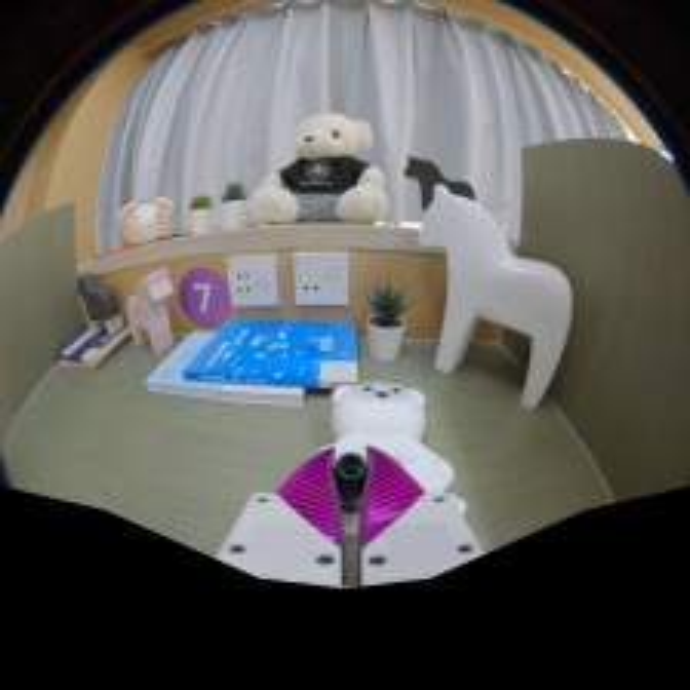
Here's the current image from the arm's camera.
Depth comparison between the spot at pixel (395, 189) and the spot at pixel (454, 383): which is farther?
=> The spot at pixel (395, 189).
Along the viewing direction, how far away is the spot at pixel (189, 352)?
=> 38.7 centimeters.
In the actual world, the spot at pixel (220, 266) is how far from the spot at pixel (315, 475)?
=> 41.6 centimeters.
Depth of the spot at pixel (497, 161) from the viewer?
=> 68.6 centimeters.
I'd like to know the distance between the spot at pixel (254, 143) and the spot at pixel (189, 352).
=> 78.2 centimeters.
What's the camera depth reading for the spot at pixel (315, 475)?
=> 11.1 centimeters.
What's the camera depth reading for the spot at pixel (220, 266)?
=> 41.8 centimeters.
